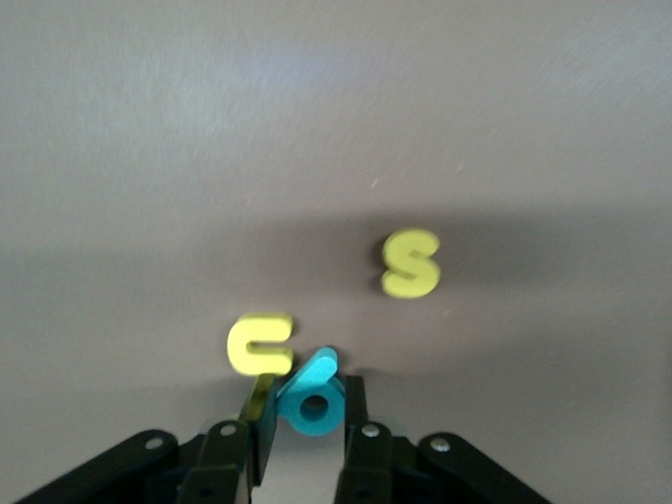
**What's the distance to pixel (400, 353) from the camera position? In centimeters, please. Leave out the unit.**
16.3

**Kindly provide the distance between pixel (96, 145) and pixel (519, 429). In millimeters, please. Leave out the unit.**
203

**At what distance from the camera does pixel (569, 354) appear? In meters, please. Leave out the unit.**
0.163

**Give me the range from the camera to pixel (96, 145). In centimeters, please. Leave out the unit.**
15.0

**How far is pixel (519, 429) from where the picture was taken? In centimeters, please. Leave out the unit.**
16.9

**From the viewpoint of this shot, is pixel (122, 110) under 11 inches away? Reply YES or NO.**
YES.

